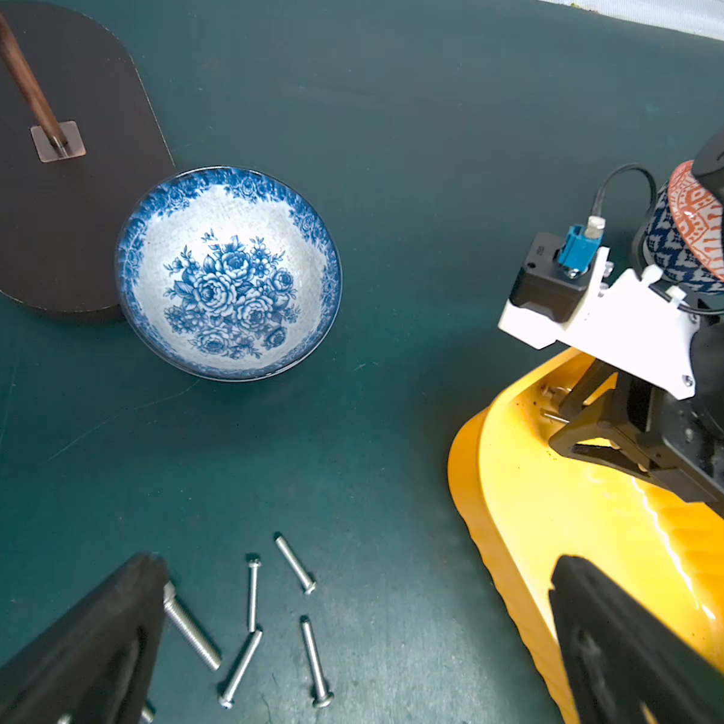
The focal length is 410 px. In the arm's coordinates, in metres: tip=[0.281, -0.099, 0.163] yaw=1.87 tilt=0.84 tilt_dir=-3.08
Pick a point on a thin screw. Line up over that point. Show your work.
Thin screw: pixel (279, 539)
Where the gripper would land: (292, 535)
Gap right in the picture ≈ -0.008 m
Gap up in the picture ≈ -0.002 m
Picture right, in the arm's axes = (cos(yaw), sin(yaw)) = (cos(1.87), sin(1.87)) = (-0.295, 0.956)
Picture up, in the arm's axes = (-sin(yaw), cos(yaw)) = (-0.956, -0.295)
Move = gap right × picture right + gap up × picture up = -0.008 × (-0.295, 0.956) + (-0.002) × (-0.956, -0.295) = (0.004, -0.007) m
New position = tip + move = (0.281, -0.099) + (0.004, -0.007) = (0.285, -0.106) m
Length of the move = √(0.004² + (-0.007)²) = 0.008 m
Lined up before the move (within 0.02 m)? 0.008 < 0.02, so yes
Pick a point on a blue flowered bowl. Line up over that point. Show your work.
Blue flowered bowl: pixel (227, 252)
Where the gripper would land: (292, 535)
Gap right in the picture ≈ -0.052 m
Gap up in the picture ≈ 0.156 m
Picture right, in the arm's axes = (cos(yaw), sin(yaw)) = (cos(1.87), sin(1.87)) = (-0.295, 0.956)
Picture up, in the arm's axes = (-sin(yaw), cos(yaw)) = (-0.956, -0.295)
Move = gap right × picture right + gap up × picture up = -0.052 × (-0.295, 0.956) + 0.156 × (-0.956, -0.295) = (-0.134, -0.096) m
New position = tip + move = (0.281, -0.099) + (-0.134, -0.096) = (0.147, -0.195) m
Length of the move = √((-0.134)² + (-0.096)²) = 0.165 m
Lined up before the move (within 0.02 m)? 0.165 ≥ 0.02, so no
